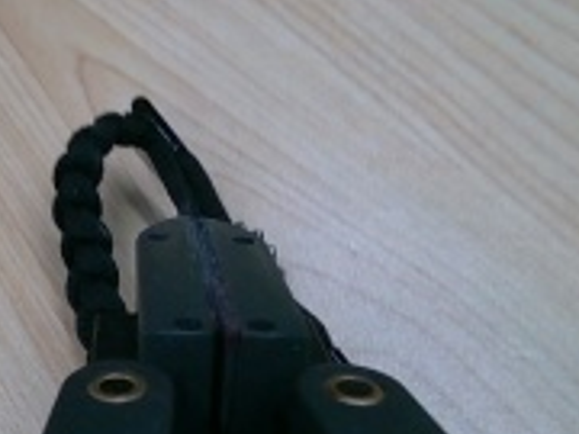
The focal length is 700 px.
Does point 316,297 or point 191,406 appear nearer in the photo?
point 191,406

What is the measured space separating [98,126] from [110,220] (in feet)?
0.080

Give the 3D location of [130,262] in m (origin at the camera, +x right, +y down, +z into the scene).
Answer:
(-0.029, 0.008, 0.124)

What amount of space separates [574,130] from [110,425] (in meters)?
0.127

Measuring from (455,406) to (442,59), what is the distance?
83mm

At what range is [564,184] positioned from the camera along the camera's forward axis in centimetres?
15.1

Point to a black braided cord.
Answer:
(82,213)

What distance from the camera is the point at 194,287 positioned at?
8.4cm

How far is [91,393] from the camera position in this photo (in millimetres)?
65

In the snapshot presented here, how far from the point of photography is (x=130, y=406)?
6.4cm

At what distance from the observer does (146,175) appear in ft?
0.481

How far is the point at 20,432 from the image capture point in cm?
11.2

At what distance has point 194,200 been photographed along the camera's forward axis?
12.4 cm

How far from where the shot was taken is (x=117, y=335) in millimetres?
84

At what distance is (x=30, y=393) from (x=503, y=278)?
0.088m

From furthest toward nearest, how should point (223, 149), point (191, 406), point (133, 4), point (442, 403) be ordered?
point (133, 4) > point (223, 149) > point (442, 403) > point (191, 406)

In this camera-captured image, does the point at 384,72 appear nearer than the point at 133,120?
No

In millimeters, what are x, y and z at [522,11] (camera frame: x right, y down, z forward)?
(52, -48, 181)
